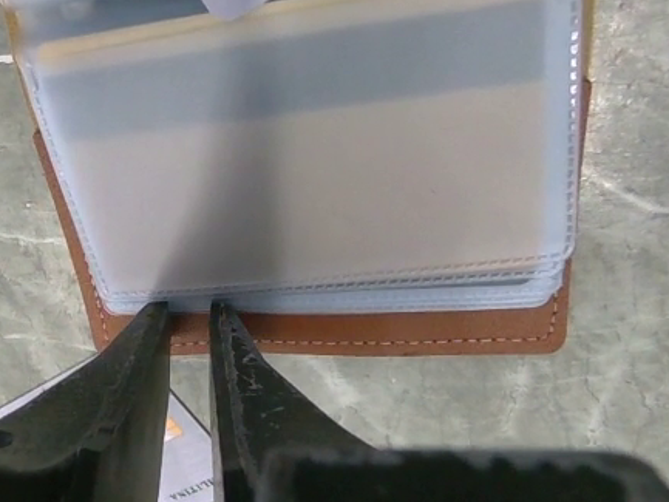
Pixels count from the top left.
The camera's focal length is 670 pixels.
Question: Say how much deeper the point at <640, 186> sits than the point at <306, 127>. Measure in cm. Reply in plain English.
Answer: 2.0 centimeters.

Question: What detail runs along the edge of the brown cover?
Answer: A line of light-coloured stitching runs along its edge.

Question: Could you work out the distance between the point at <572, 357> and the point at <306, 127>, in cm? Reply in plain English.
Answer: Somewhere around 8.2 centimeters.

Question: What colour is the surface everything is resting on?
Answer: Mottled grey

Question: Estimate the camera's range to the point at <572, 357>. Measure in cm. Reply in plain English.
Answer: 15.7 centimeters or so.

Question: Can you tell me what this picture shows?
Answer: A dark two-fingered gripper is at the edge of an open brown card holder with clear plastic sleeves, lying on a mottled grey surface beside a partly visible pale printed item.

